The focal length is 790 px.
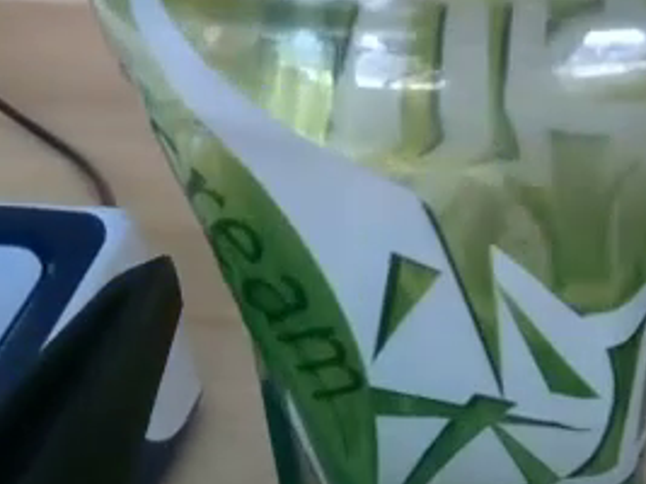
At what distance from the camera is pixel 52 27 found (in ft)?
1.485

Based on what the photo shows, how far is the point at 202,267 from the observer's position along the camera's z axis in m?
0.263

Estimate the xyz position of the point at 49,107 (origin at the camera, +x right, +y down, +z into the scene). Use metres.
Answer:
(-0.118, -0.058, 0.373)

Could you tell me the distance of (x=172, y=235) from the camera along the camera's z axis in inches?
11.04

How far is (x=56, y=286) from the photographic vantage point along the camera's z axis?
17.0 cm

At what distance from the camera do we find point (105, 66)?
15.89 inches

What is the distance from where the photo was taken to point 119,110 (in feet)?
1.190

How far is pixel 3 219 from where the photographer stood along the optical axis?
18.5 cm

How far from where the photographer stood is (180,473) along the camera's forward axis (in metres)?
0.198

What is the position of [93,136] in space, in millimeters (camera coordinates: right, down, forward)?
(-92, -42, 344)
